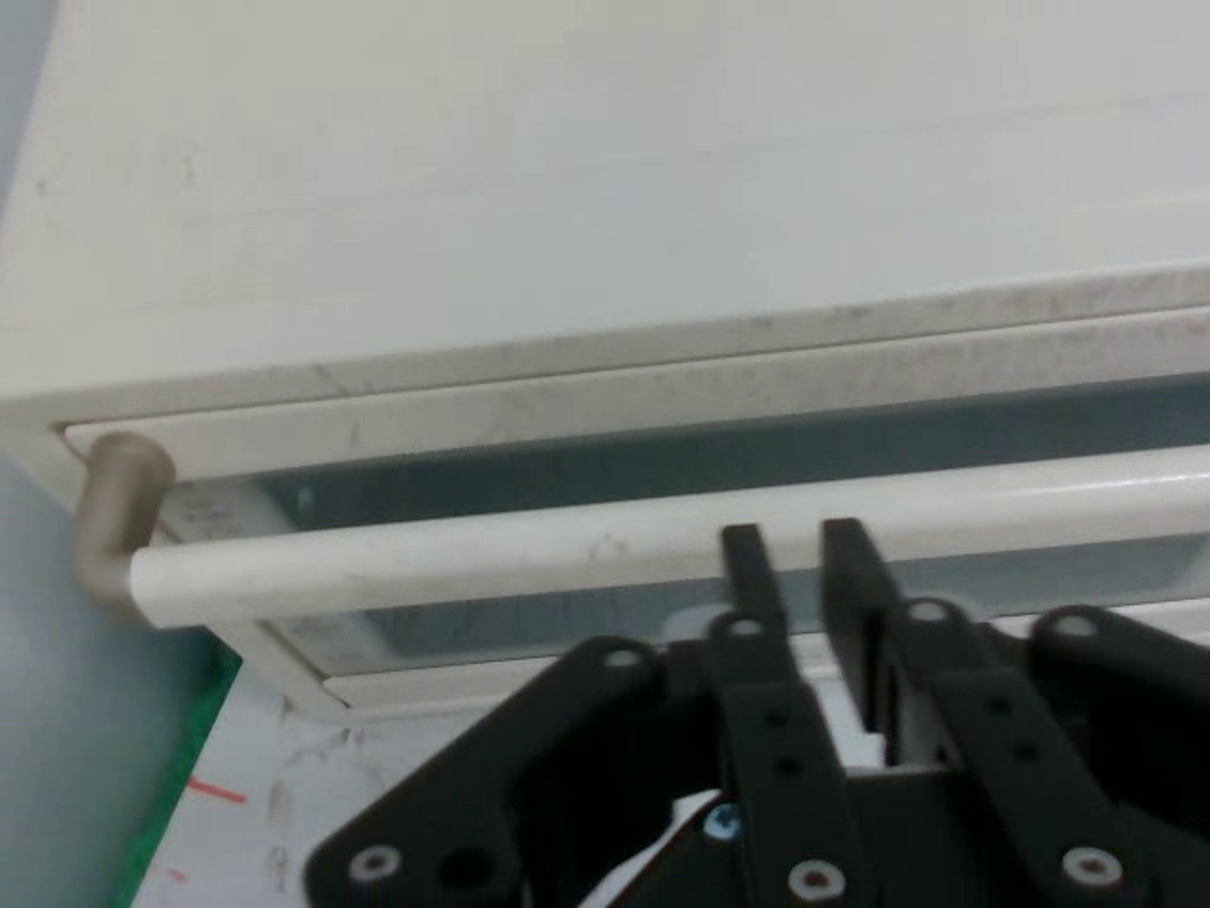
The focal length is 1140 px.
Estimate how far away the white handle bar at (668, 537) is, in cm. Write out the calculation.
Real size: about 2.1 cm
Endpoints: (665, 498), (673, 581)
Apparent size = sqrt((673 - 665)^2 + (581 - 498)^2) = 83 px
Depth = focal length * real size / apparent size = 1140 * 2.1 / 83 = 28.8 cm
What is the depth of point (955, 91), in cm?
30.1
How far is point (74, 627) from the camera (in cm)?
56.9
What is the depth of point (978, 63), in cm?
30.5
